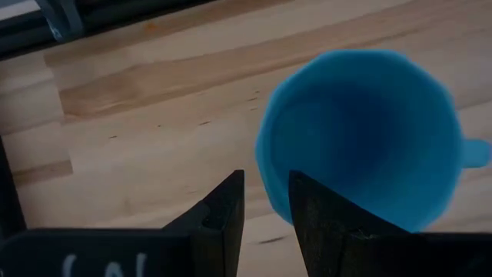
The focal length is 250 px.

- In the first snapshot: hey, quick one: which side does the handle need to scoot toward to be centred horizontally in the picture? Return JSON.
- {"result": "left"}
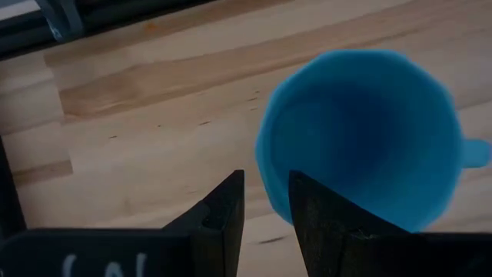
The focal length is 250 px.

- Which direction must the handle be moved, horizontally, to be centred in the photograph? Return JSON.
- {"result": "left"}
